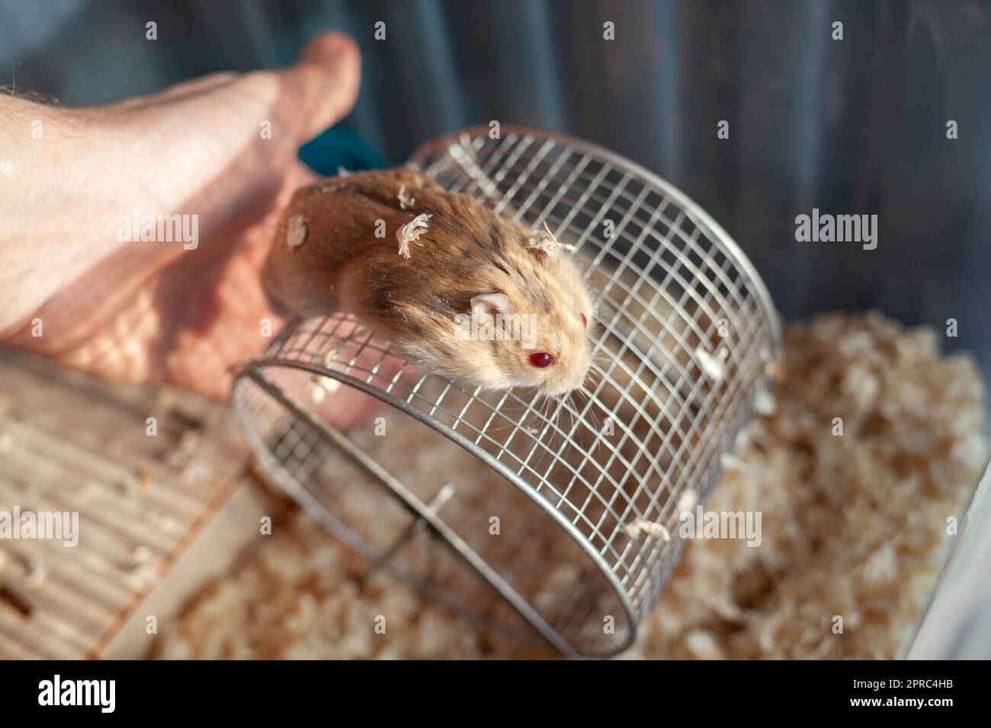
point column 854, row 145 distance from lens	44.7 cm
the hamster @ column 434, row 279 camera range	33.6 cm
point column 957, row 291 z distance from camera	46.6 cm
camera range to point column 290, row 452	47.7 cm
